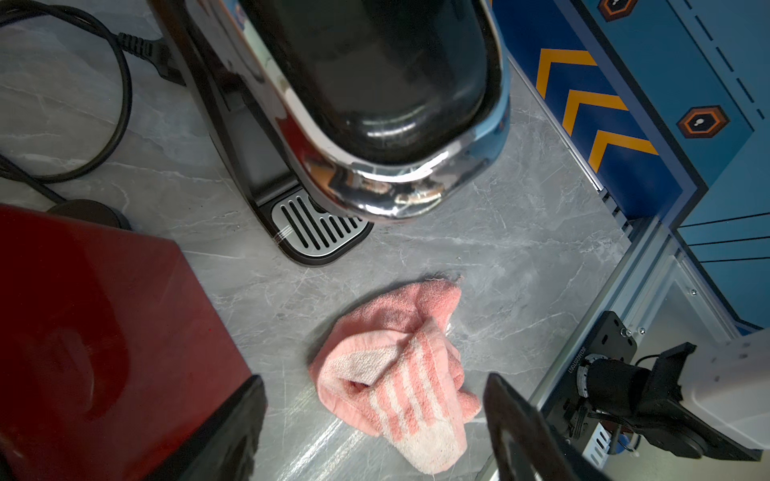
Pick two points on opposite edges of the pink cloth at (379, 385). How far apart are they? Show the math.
Real size ≈ 15.5 cm
Edges: (319, 396), (462, 371)
Apparent size = sqrt((462 - 319)^2 + (396 - 371)^2) = 145 px
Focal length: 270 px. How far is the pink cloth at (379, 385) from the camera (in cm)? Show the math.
Distance from the camera = focal length * real size / apparent size = 270 * 15.5 / 145 = 28.9 cm
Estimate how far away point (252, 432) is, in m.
0.084
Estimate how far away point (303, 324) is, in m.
0.284
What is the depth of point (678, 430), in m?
0.265
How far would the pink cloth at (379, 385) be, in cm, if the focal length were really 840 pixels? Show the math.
Distance from the camera = focal length * real size / apparent size = 840 * 15.5 / 145 = 89.8 cm
